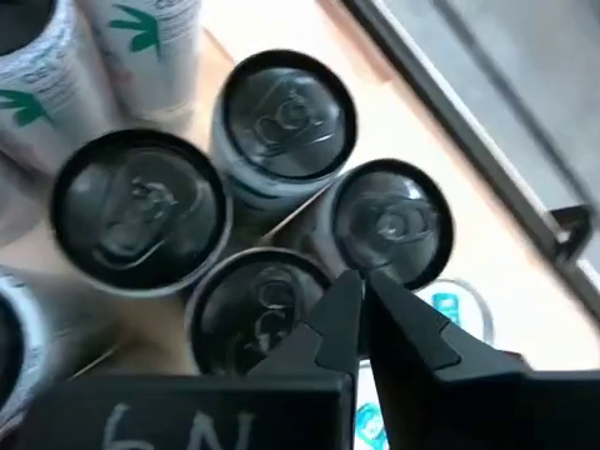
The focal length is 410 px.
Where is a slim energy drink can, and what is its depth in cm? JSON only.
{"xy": [140, 200], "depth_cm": 13.2}
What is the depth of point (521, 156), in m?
1.63
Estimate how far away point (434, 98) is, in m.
0.41
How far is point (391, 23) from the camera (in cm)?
41.2
